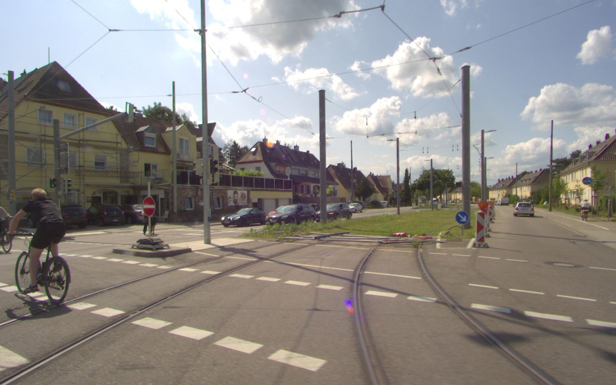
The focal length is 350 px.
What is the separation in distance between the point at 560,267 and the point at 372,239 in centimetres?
730

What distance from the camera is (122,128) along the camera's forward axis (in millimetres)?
32518

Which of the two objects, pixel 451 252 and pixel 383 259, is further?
pixel 451 252

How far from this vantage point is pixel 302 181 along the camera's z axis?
58612 mm

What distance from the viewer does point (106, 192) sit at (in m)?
33.2

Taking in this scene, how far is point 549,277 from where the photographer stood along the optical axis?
7548 millimetres

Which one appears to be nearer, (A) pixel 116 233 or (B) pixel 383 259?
(B) pixel 383 259

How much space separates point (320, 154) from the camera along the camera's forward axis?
2302 centimetres

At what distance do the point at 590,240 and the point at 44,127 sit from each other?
1354 inches

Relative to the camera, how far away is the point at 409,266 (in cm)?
855

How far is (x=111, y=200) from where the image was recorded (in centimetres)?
3019

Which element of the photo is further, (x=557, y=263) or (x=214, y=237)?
(x=214, y=237)

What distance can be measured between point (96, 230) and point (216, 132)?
13042mm

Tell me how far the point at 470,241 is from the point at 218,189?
24.9 m

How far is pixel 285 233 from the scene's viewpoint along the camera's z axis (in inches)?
661

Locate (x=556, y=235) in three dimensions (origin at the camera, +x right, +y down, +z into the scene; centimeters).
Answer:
(1207, 204, 1709)

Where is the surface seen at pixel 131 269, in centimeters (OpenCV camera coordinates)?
(-405, 171, 791)

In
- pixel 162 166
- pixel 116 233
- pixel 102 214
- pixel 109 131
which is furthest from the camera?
pixel 162 166

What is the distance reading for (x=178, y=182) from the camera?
29.8 m

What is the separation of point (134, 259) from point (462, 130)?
1723 centimetres

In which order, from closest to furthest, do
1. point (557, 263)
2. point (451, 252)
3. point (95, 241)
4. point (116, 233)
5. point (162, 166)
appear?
point (557, 263)
point (451, 252)
point (95, 241)
point (116, 233)
point (162, 166)

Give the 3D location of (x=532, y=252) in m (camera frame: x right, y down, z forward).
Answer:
(7.23, 1.85, 11.29)

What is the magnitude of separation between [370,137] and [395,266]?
14114 millimetres
